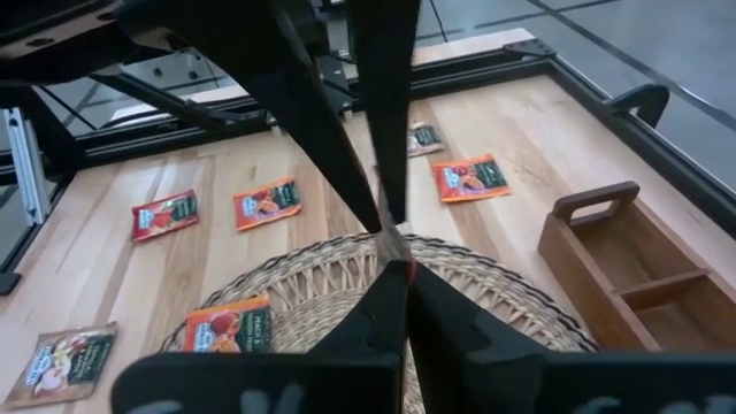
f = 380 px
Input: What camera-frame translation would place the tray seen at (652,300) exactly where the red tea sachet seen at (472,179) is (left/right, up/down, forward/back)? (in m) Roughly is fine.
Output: left by 0.10 m, up by 0.10 m and forward by 0.14 m
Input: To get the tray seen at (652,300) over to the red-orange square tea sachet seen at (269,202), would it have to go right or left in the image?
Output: left
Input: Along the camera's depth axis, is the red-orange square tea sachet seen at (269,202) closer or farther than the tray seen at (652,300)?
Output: farther
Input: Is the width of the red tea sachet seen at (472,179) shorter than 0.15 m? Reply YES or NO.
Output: YES
